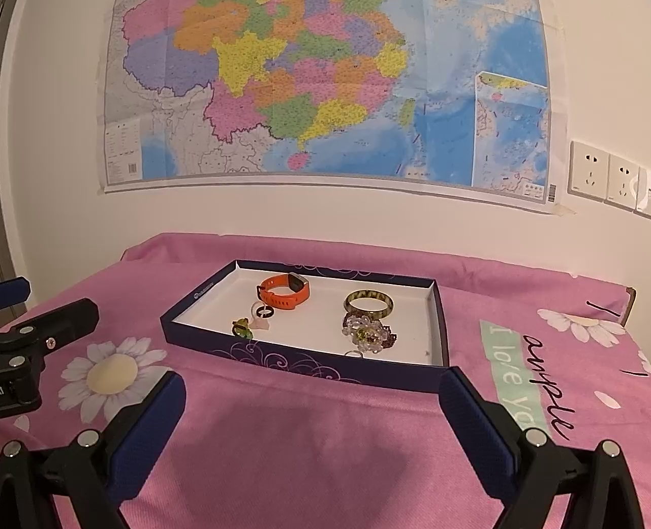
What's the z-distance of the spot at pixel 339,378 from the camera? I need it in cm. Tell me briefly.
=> From the lens, the spot at pixel 339,378 is about 27.4 cm away.
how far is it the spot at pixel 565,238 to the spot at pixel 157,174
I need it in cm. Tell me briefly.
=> The spot at pixel 565,238 and the spot at pixel 157,174 are 79.4 cm apart.
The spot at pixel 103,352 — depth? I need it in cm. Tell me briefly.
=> The distance between the lens and the spot at pixel 103,352 is 28.3 cm.
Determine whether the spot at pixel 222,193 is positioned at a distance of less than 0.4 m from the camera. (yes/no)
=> no
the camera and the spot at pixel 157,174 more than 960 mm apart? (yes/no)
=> no
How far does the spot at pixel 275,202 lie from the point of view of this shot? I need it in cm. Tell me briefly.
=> The z-distance from the camera to the spot at pixel 275,202 is 53.3 cm.
